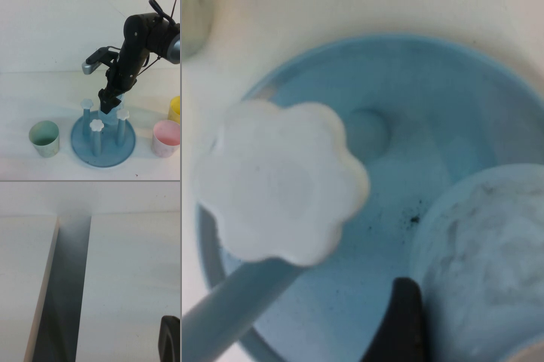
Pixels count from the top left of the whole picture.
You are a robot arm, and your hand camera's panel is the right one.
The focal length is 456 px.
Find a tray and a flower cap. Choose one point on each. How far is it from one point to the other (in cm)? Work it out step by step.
Tray: at (434, 83), depth: about 20.9 cm
Flower cap: at (280, 184), depth: about 8.6 cm
Gap across the image: about 6.6 cm
Depth gap = 20.9 - 8.6 = 12.3 cm
Total distance = sqrt(gap across the image^2 + depth gap^2) = sqrt(6.6^2 + 12.3^2) = 14.0 cm
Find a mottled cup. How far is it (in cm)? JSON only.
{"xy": [509, 256], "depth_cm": 9.0}
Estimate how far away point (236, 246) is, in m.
0.090
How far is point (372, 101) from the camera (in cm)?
21.4
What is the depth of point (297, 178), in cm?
8.6
